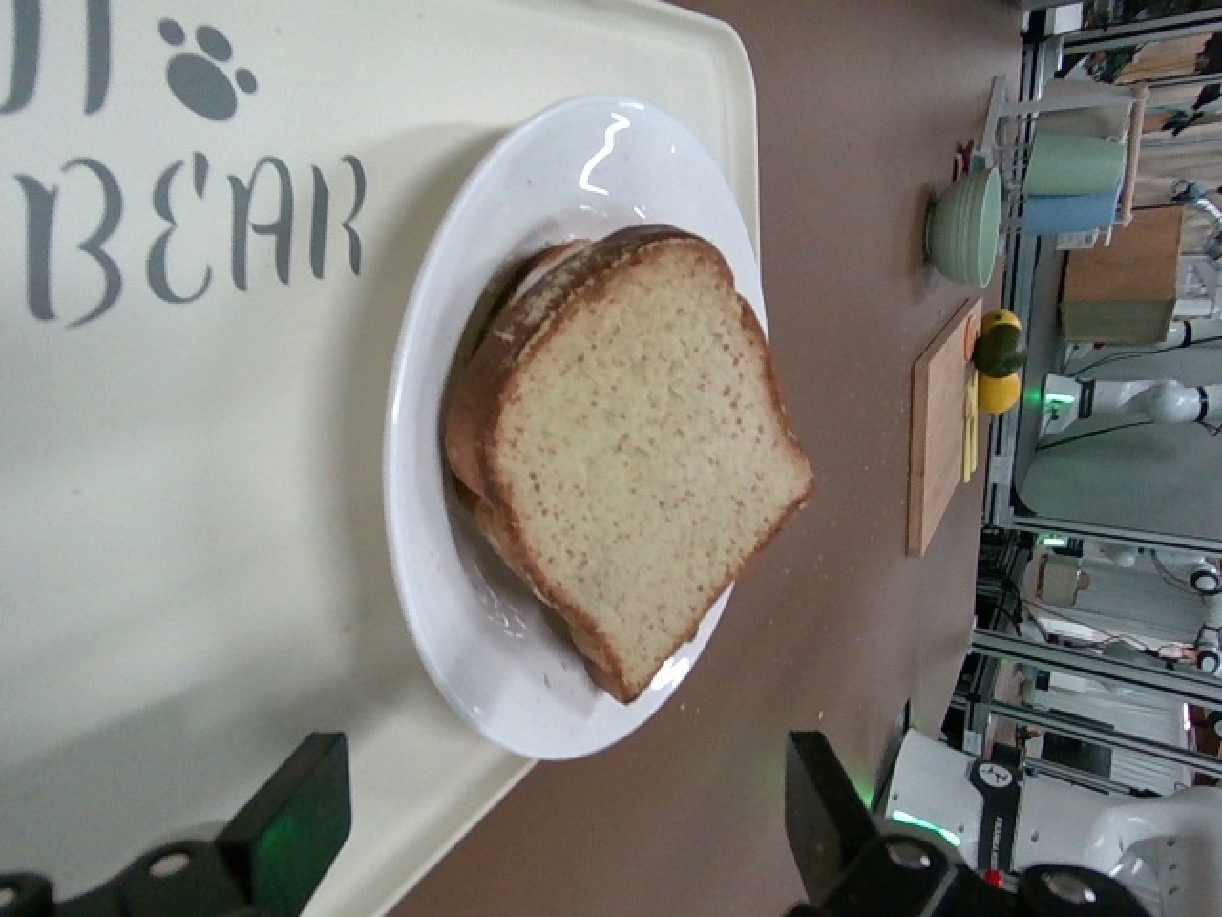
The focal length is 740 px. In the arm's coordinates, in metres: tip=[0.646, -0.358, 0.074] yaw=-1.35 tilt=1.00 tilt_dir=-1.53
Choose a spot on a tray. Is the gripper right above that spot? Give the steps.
Tray: at (193, 497)
Spot straight below the gripper: (344, 657)
Gap right in the image ~ -0.034 m
Gap up in the image ~ 0.055 m
Image right, in the arm's axes = (cos(yaw), sin(yaw)) = (cos(-1.35), sin(-1.35)) = (0.219, -0.976)
Image up, in the arm's axes = (-sin(yaw), cos(yaw)) = (0.976, 0.219)
Move = gap right * image right + gap up * image up = -0.034 * (0.219, -0.976) + 0.055 * (0.976, 0.219) = (0.046, 0.045) m
Goal = tip + move = (0.646, -0.358) + (0.046, 0.045) = (0.692, -0.313) m
Distance to move = sqrt(0.046**2 + 0.045**2) = 0.064 m
Lined up (within 0.02 m)? 0.064 >= 0.02, so no
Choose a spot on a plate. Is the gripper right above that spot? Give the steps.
Plate: at (501, 660)
Spot straight below the gripper: (344, 657)
Gap right in the image ~ 0.037 m
Gap up in the image ~ -0.011 m
Image right, in the arm's axes = (cos(yaw), sin(yaw)) = (cos(-1.35), sin(-1.35)) = (0.219, -0.976)
Image up, in the arm's axes = (-sin(yaw), cos(yaw)) = (0.976, 0.219)
Move = gap right * image right + gap up * image up = 0.037 * (0.219, -0.976) + (-0.011) * (0.976, 0.219) = (-0.003, -0.039) m
Goal = tip + move = (0.646, -0.358) + (-0.003, -0.039) = (0.643, -0.397) m
Distance to move = sqrt((-0.003)**2 + (-0.039)**2) = 0.039 m
Lined up (within 0.02 m)? 0.039 >= 0.02, so no
